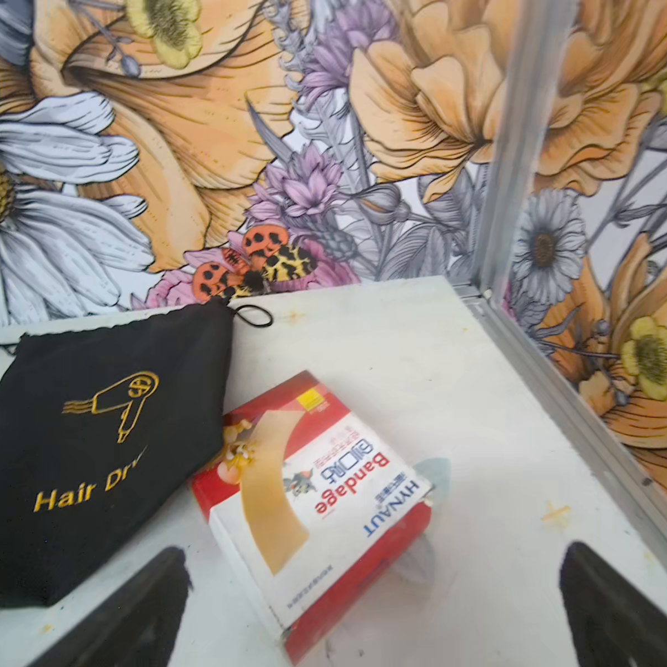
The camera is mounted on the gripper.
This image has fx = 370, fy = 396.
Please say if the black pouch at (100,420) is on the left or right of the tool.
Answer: left
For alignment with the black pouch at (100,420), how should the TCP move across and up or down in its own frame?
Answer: left: 21.4cm / down: 9.0cm
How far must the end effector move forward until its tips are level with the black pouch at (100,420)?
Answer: approximately 17.5cm
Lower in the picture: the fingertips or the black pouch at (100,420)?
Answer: the fingertips
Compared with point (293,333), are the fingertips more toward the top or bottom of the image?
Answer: bottom
